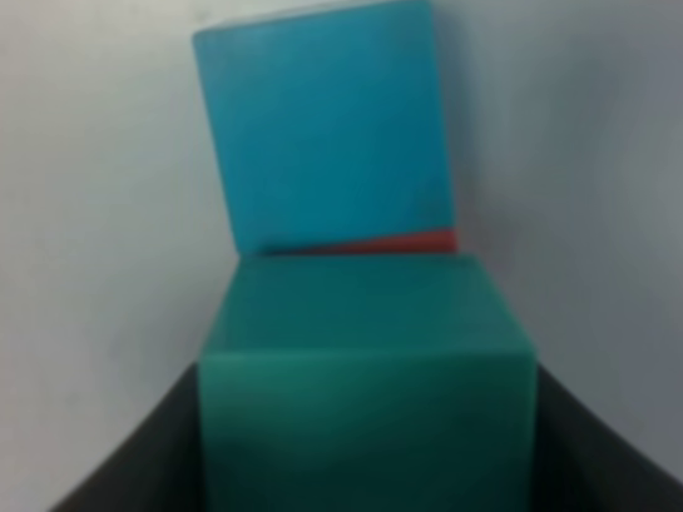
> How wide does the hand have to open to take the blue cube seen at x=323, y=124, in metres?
Probably around 0.043 metres.
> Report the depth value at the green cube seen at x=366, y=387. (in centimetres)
That's 11.4 centimetres.
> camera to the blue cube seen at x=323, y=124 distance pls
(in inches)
Estimated at 5.7 inches.
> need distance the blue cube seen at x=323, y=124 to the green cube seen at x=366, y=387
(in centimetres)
The distance is about 5.2 centimetres.
